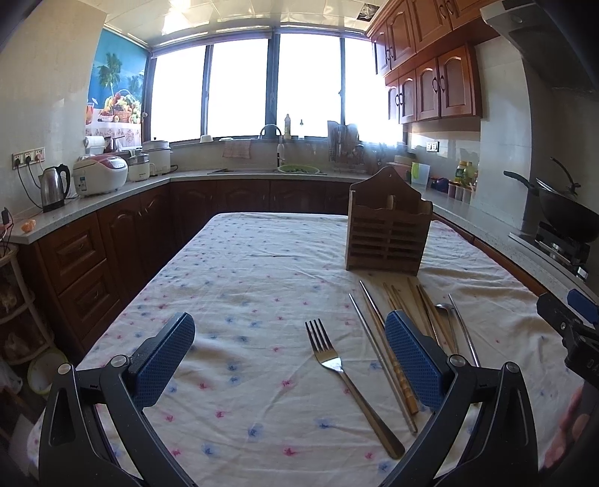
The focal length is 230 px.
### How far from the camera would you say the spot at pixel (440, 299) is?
30.8cm

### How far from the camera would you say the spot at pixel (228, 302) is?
30.3cm

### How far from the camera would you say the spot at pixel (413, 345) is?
7.8cm

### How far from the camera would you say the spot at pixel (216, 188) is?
142.4cm

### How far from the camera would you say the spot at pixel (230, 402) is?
16.4cm

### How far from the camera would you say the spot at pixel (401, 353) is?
8.7cm

